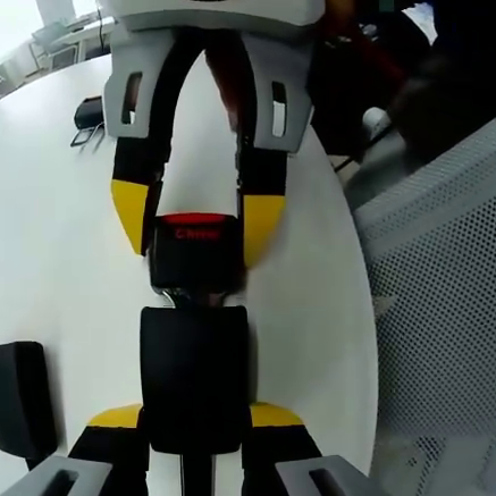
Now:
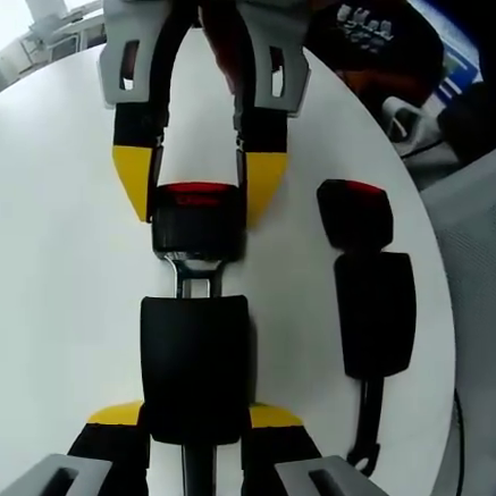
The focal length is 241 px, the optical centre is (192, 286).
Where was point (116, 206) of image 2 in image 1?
[4, 242]
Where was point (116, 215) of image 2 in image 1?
[3, 250]
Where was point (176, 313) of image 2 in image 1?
moved
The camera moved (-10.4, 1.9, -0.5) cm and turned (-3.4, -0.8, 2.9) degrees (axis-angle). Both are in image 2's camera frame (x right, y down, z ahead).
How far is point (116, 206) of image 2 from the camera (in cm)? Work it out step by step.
Match in image 1: (4, 242)
Lens distortion: too large to triangulate
Depth by eye ≈ 16.1 cm
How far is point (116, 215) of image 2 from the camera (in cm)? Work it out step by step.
Match in image 1: (3, 250)
Lens distortion: too large to triangulate
Depth by eye ≈ 15.9 cm
